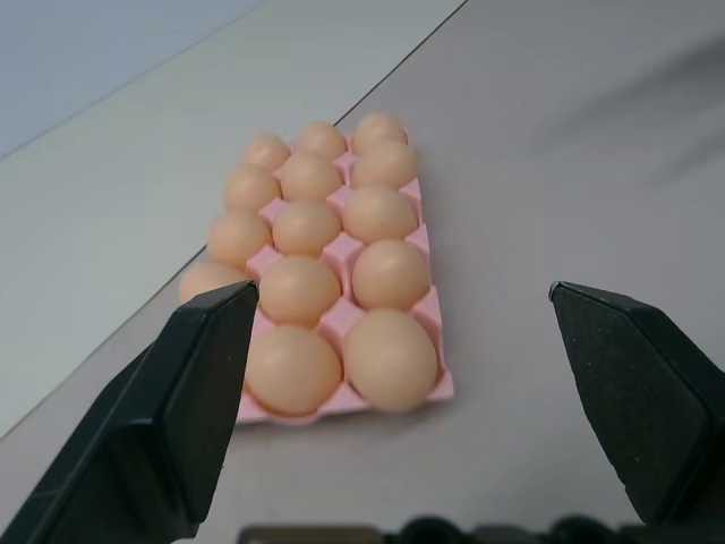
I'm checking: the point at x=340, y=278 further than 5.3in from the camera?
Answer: yep
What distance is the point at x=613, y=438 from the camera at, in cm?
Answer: approx. 8.0cm
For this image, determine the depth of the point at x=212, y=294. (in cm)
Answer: approx. 8.9cm
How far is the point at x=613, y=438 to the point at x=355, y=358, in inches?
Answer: approx. 5.0in
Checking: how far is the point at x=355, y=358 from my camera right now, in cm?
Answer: approx. 19.6cm
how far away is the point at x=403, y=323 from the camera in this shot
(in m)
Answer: approx. 0.199m
